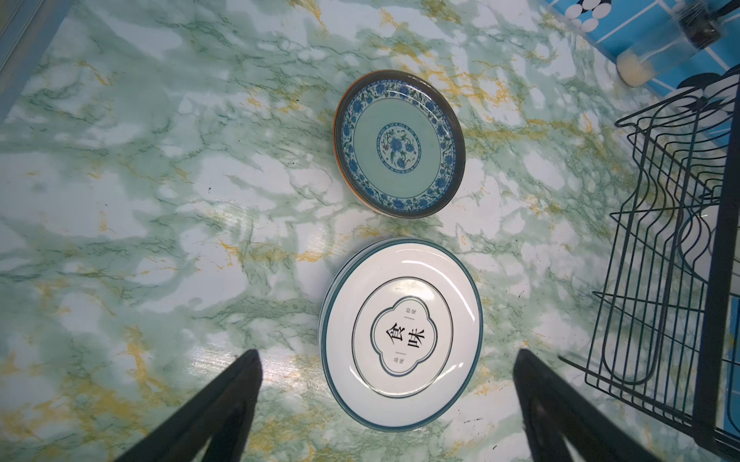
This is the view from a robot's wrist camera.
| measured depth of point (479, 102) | 36.1 centimeters |
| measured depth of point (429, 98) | 29.9 centimeters |
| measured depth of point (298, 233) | 27.6 centimeters |
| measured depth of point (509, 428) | 34.6 centimeters |
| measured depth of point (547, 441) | 7.9 centimeters |
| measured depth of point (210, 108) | 25.5 centimeters |
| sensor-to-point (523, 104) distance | 38.8 centimeters |
